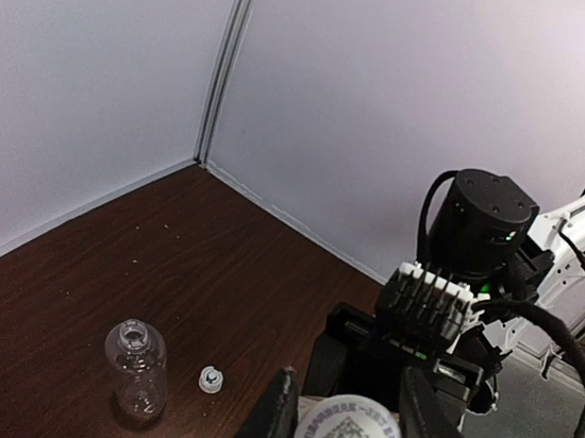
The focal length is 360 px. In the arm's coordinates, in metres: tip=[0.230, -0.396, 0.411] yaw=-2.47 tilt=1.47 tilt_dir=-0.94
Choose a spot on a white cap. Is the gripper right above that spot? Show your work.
White cap: pixel (211, 381)
Going straight down, the gripper lands: below the picture
Offset right in the picture ≈ -0.051 m
Offset up in the picture ≈ 0.183 m
Picture right, in the arm's axes = (cos(yaw), sin(yaw)) = (cos(-2.47), sin(-2.47)) = (-0.783, -0.622)
Picture up, in the arm's axes = (-sin(yaw), cos(yaw)) = (0.622, -0.783)
Move = offset right × picture right + offset up × picture up = -0.051 × (-0.783, -0.622) + 0.183 × (0.622, -0.783) = (0.154, -0.112) m
New position = tip + move = (0.230, -0.396) + (0.154, -0.112) = (0.384, -0.508) m
Distance to move = √(0.154² + (-0.112)²) = 0.190 m
Lined up (within 0.02 m)? 0.190 ≥ 0.02, so no
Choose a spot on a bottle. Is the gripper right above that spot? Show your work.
Bottle: pixel (135, 348)
Going straight down, the gripper lands: below the picture
Offset right in the picture ≈ -0.127 m
Offset up in the picture ≈ 0.119 m
Picture right, in the arm's axes = (cos(yaw), sin(yaw)) = (cos(-2.47), sin(-2.47)) = (-0.783, -0.622)
Picture up, in the arm's axes = (-sin(yaw), cos(yaw)) = (0.622, -0.783)
Move = offset right × picture right + offset up × picture up = -0.127 × (-0.783, -0.622) + 0.119 × (0.622, -0.783) = (0.173, -0.014) m
New position = tip + move = (0.230, -0.396) + (0.173, -0.014) = (0.403, -0.410) m
Distance to move = √(0.173² + (-0.014)²) = 0.174 m
Lined up (within 0.02 m)? 0.174 ≥ 0.02, so no
